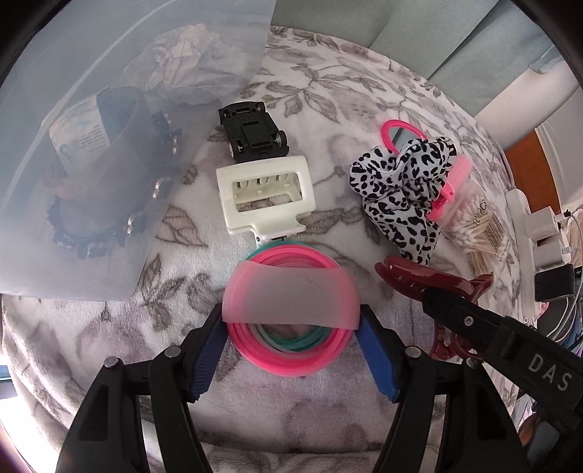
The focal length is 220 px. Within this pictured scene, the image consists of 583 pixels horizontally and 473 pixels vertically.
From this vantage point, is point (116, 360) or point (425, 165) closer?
point (116, 360)

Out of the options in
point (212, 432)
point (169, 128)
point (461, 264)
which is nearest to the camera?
point (212, 432)

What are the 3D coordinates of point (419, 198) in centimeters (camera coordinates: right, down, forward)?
(8.5, -3.4, 12.6)

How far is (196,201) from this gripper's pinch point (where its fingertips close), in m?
0.089

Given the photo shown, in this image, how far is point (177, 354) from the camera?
0.072 meters

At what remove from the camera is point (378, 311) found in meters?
0.132

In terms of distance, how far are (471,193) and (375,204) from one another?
13.0 cm

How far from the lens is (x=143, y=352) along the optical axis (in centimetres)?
10.1

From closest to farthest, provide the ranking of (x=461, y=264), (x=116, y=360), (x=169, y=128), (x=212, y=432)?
(x=116, y=360), (x=212, y=432), (x=169, y=128), (x=461, y=264)

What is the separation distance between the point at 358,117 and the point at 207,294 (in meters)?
0.198

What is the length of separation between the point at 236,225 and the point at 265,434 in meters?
0.123

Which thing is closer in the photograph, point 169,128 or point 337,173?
point 169,128

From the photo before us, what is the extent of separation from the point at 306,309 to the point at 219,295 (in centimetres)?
5.1

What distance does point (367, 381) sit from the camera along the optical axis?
0.385ft

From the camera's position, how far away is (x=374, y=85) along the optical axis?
20.8 cm

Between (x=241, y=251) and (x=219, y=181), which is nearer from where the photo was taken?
(x=219, y=181)

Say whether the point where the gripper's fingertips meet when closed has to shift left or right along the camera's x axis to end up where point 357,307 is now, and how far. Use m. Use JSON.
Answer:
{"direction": "right", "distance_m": 0.033}

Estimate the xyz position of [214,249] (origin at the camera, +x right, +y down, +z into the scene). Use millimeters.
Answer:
(-44, 0, 126)

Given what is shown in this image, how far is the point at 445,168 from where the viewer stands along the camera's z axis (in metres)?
0.107

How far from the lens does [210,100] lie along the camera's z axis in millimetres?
136

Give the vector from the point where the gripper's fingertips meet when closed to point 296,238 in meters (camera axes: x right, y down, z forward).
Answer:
(0.004, -0.042, 0.006)

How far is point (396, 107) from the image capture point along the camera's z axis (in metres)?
0.201

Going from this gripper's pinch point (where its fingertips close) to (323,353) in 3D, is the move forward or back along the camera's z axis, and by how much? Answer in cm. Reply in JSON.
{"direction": "back", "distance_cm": 3.0}

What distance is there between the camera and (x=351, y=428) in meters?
0.106

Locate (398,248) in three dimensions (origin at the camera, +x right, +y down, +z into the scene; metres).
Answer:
(0.077, -0.001, 0.146)

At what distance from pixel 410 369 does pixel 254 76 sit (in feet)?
0.857

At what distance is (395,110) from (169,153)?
23.4cm
